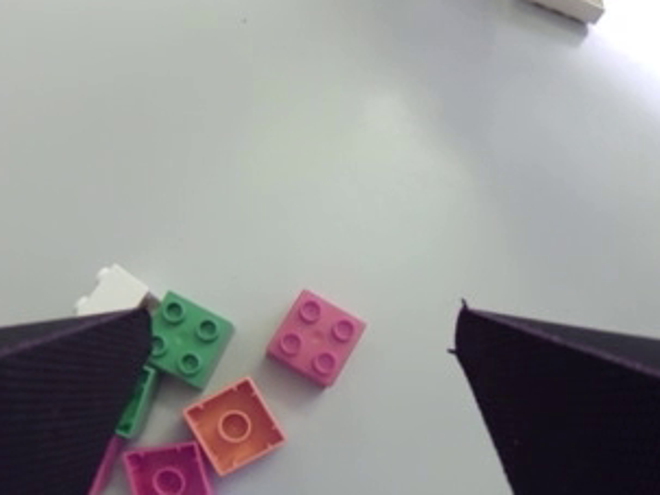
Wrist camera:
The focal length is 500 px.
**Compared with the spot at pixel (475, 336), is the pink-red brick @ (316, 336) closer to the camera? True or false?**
False.

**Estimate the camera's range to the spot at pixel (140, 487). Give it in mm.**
178mm.

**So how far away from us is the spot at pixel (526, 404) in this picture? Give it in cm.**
8.5cm.

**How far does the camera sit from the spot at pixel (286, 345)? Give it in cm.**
20.1cm.

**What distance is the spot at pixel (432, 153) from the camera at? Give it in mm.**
260mm.

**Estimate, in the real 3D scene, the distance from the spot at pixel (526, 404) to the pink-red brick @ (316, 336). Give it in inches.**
5.0in.

